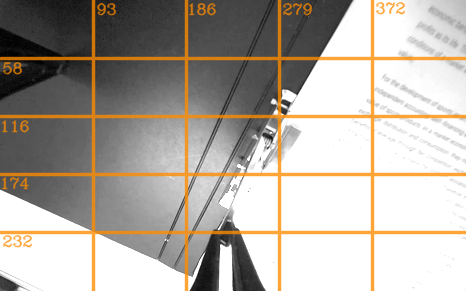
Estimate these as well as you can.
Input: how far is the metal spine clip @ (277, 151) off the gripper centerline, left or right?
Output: Right 40 mm
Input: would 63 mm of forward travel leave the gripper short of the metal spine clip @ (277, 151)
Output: No
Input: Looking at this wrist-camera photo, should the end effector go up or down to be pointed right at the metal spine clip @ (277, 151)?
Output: Up
